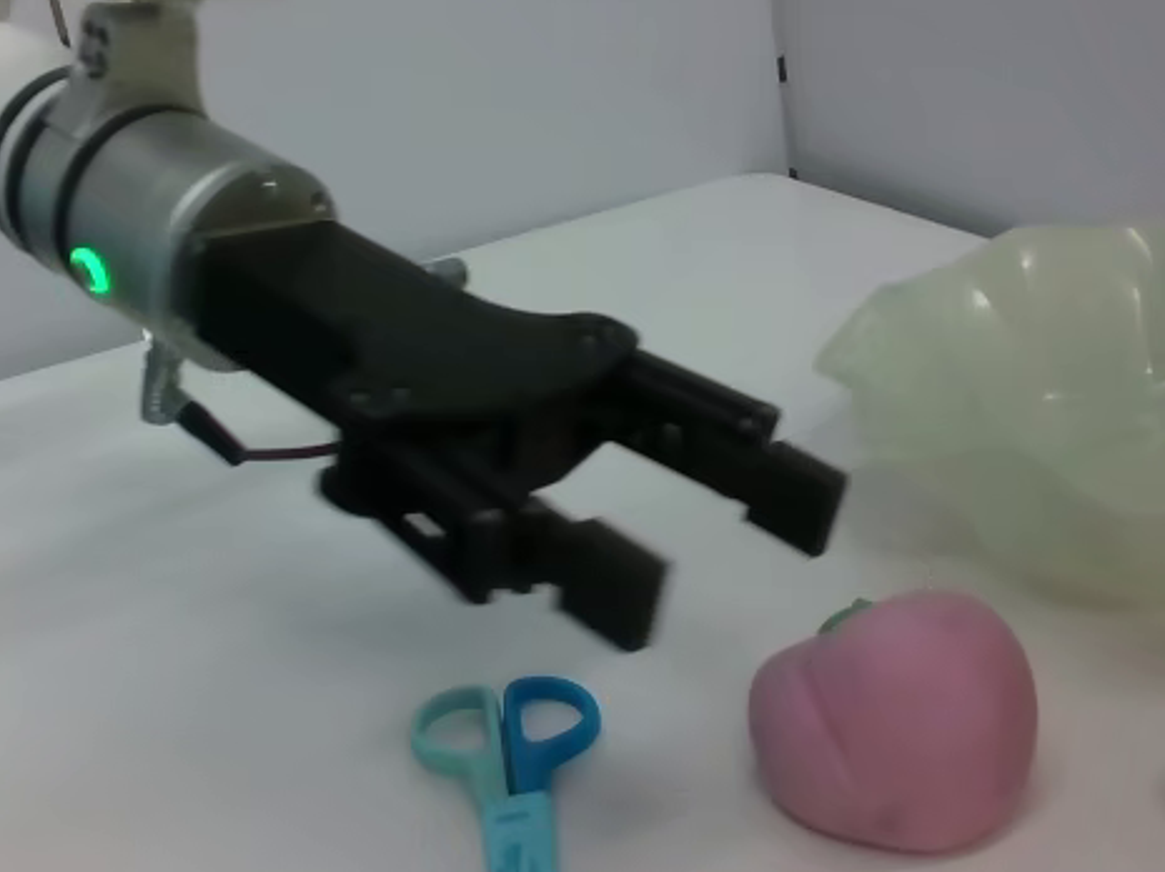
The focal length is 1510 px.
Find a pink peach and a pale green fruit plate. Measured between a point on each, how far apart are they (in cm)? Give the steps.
Pink peach: pixel (893, 720), depth ≈ 34.2 cm
Pale green fruit plate: pixel (1038, 377), depth ≈ 53.2 cm
Offset across the image ≈ 13.1 cm
Depth offset = 53.2 - 34.2 = 19.0 cm
Distance = √(offset across the image² + depth offset²) = √(13.1² + 19.0²) = 23.1 cm
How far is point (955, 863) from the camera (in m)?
0.348
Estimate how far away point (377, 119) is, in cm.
86.0
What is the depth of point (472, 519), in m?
0.292
